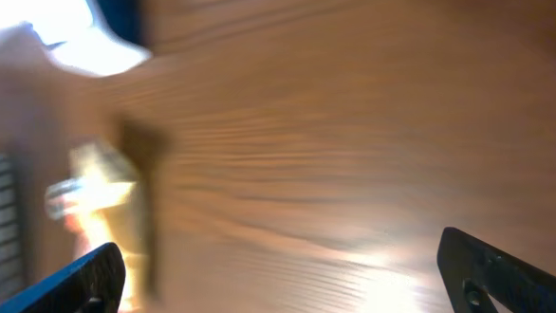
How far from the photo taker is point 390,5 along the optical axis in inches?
7.74

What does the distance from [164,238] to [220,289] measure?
0.330ft

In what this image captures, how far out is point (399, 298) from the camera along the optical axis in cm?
21.3

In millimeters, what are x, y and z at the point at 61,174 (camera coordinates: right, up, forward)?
(-394, -32, 549)

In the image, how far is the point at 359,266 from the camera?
228 millimetres

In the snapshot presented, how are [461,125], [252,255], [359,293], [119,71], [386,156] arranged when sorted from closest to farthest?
[461,125], [386,156], [359,293], [252,255], [119,71]

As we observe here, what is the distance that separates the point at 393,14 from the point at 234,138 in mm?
165

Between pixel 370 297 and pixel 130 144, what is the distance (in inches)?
13.17

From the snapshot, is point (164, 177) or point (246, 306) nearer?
point (246, 306)

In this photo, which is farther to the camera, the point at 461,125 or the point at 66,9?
the point at 66,9

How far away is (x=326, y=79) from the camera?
22.8 centimetres

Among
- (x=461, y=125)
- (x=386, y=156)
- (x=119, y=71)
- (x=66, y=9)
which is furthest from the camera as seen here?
(x=119, y=71)

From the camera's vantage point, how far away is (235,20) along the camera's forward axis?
27.3 centimetres

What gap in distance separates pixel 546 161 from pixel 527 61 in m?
0.053

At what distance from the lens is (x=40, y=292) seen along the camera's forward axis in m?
0.065

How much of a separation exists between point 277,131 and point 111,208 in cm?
25.9

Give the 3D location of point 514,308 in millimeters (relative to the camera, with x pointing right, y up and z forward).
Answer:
(49, -31, 64)

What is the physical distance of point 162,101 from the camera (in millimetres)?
348

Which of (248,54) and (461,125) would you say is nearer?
(461,125)

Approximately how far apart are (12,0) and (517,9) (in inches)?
26.85

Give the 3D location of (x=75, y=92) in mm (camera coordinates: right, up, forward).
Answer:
(-324, 102, 482)

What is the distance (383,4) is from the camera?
19.9 centimetres

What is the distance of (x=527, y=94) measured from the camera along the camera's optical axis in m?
0.163
